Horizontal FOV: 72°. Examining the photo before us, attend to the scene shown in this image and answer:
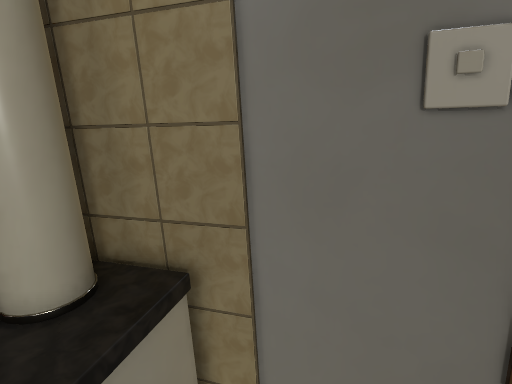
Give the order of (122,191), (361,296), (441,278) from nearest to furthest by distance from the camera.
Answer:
(441,278) < (361,296) < (122,191)

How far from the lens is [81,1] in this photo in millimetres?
496

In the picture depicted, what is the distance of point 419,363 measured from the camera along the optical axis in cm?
48.7

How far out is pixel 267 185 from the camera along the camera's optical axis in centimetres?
48.9

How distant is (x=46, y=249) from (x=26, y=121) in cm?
15.2

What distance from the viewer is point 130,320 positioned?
430 millimetres

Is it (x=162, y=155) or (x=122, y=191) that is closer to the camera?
(x=162, y=155)

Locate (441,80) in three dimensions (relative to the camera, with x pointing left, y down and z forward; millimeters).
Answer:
(-198, -119, 377)

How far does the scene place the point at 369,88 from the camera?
0.411 m

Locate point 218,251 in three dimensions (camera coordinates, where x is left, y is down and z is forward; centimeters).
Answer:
(5.7, 9.1, 53.8)

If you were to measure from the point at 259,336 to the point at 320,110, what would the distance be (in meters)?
0.366

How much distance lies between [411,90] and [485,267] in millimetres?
230

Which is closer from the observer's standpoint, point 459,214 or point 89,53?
point 459,214

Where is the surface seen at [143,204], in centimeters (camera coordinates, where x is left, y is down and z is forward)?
(17.9, 2.0, 56.1)

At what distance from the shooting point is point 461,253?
0.428 meters

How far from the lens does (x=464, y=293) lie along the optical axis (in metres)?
0.440

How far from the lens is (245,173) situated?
0.493 metres

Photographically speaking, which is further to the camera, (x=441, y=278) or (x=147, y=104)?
(x=147, y=104)

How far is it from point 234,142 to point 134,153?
0.168m

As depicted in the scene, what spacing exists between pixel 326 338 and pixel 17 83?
0.515 metres

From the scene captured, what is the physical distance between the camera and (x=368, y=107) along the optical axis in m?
0.417

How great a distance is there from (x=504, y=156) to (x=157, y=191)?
455mm

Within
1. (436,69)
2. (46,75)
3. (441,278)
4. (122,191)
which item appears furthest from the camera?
(122,191)
